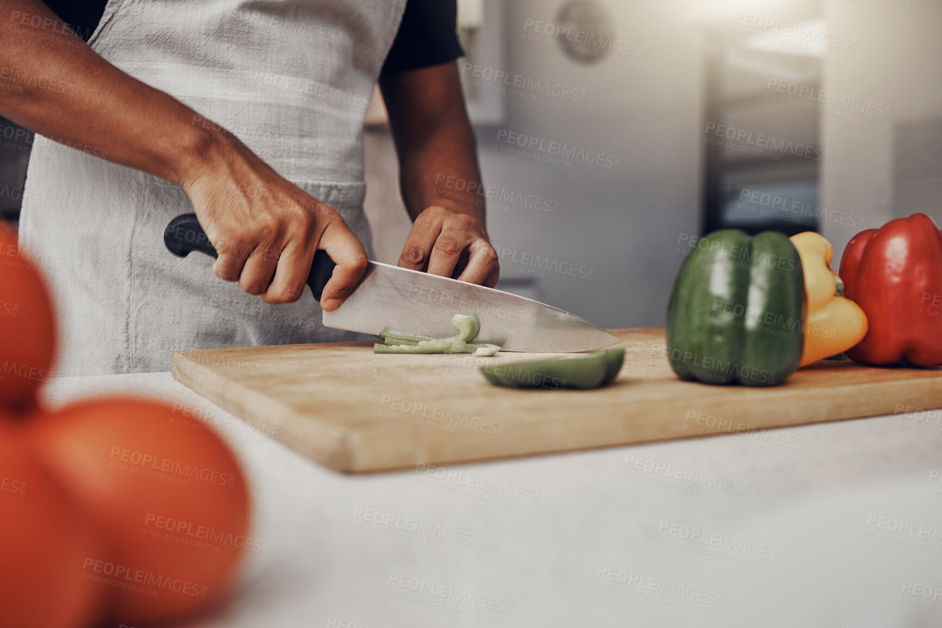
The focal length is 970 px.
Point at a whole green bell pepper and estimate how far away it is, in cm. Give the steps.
Pixel: (737, 310)
Endpoints: (718, 383), (759, 235)
Size in the image = √((759 - 718)² + (383 - 235)²) = 154 px
Actual size ≈ 9.5 cm
Depth = focal length · actual size / size in the image = 970 · 9.5 / 154 = 59.8 cm
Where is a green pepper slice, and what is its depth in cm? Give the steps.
Pixel: (560, 372)
Endpoints: (486, 378), (620, 366)
Size in the image = √((620 - 486)² + (378 - 366)²) = 135 px
Actual size ≈ 7.7 cm
Depth = focal length · actual size / size in the image = 970 · 7.7 / 135 = 55.3 cm
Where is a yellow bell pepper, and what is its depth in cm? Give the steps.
Pixel: (825, 303)
Endpoints: (811, 231), (836, 354)
Size in the image = √((836 - 811)² + (354 - 231)²) = 126 px
Actual size ≈ 8.6 cm
Depth = focal length · actual size / size in the image = 970 · 8.6 / 126 = 66.2 cm
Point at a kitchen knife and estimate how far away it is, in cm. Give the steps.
Pixel: (428, 304)
Endpoints: (164, 240), (616, 342)
Size in the image = √((616 - 164)² + (342 - 240)²) = 463 px
Actual size ≈ 34.7 cm
Depth = focal length · actual size / size in the image = 970 · 34.7 / 463 = 72.7 cm
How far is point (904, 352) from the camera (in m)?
0.67
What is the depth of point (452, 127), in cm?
98.0
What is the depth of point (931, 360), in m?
0.66
